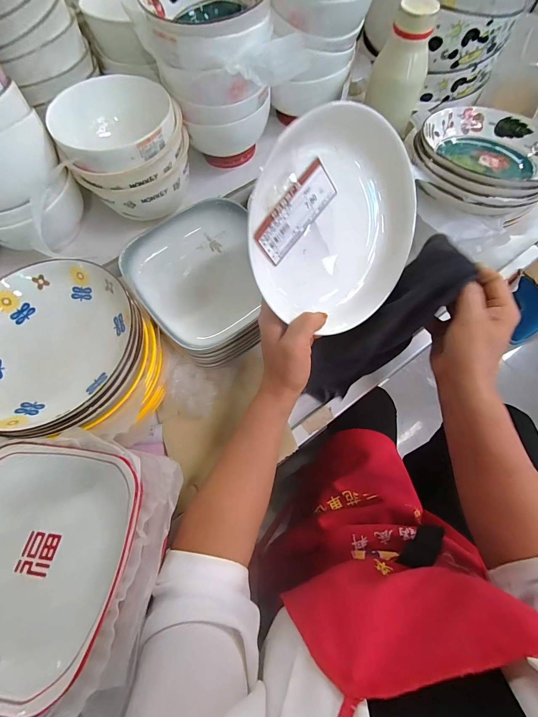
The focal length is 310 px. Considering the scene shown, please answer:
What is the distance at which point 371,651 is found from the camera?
0.207 metres

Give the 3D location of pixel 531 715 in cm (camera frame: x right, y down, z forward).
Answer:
(14.7, 20.0, 17.1)

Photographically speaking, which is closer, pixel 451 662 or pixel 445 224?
pixel 451 662

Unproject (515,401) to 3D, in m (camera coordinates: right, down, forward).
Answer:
(0.913, 0.158, 1.132)

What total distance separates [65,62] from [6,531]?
1.617ft

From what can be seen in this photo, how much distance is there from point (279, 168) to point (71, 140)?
0.247 m

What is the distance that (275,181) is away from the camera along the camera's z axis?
260 millimetres

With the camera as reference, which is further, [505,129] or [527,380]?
[527,380]

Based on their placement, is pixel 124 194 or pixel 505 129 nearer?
pixel 124 194

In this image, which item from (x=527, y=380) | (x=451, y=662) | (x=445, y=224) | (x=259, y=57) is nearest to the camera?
(x=451, y=662)

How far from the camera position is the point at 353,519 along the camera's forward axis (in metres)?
0.440

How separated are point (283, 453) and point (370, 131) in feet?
1.094

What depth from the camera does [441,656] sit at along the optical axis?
0.198 m

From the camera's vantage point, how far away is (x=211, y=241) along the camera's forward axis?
409mm

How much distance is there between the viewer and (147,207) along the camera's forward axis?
37.1 cm

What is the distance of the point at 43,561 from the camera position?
269 millimetres

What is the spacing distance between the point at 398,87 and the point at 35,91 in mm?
432

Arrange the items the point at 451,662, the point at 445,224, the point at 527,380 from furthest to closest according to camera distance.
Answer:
the point at 527,380 → the point at 445,224 → the point at 451,662

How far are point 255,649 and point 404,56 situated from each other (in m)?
0.642

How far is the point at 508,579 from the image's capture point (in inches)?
11.61

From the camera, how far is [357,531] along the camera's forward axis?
0.429 m

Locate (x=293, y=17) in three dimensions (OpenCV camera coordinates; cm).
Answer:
(2.6, -36.6, 32.8)

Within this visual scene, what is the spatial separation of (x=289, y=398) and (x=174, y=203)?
0.296 meters
